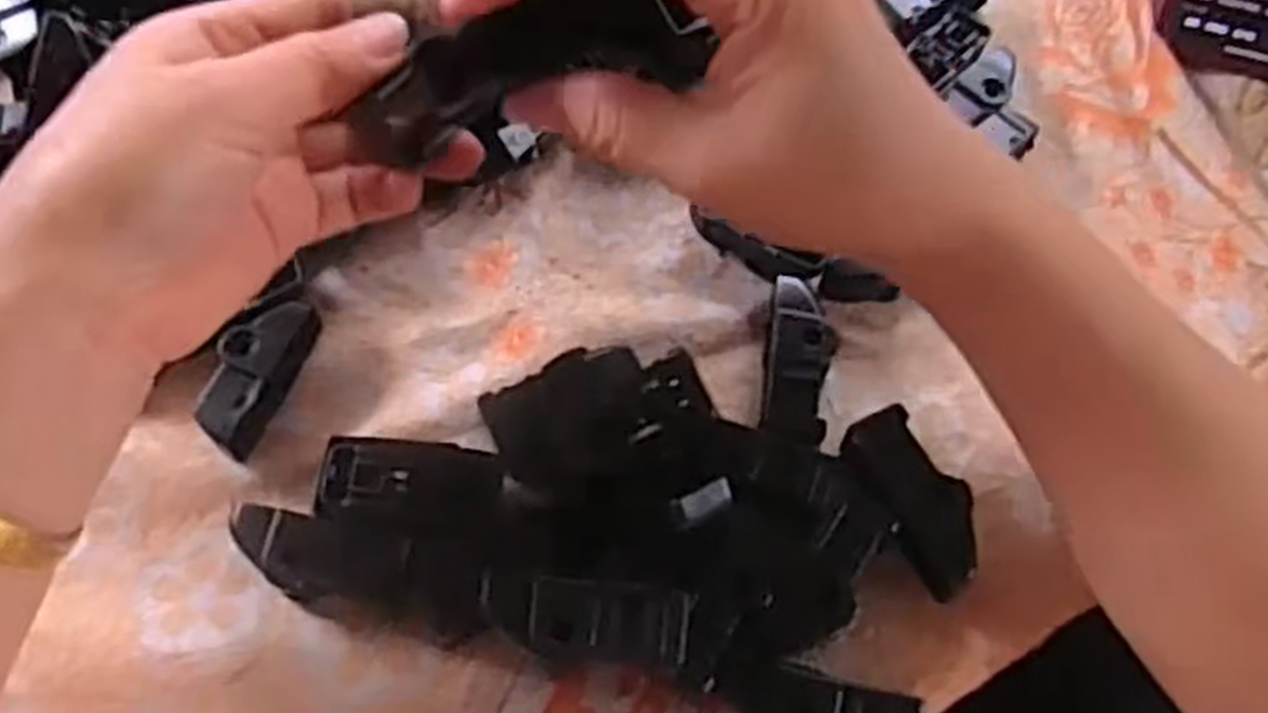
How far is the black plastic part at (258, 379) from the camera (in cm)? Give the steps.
Endpoints: (306, 294), (219, 450)
Real size ≈ 5.2 cm
Size in pixels = √((306 − 219)² + (450 − 294)²) = 179 px
Focal length ≈ 1080 px
Depth = focal length × real size / size in pixels = 1080 × 5.2 / 179 = 31.4 cm
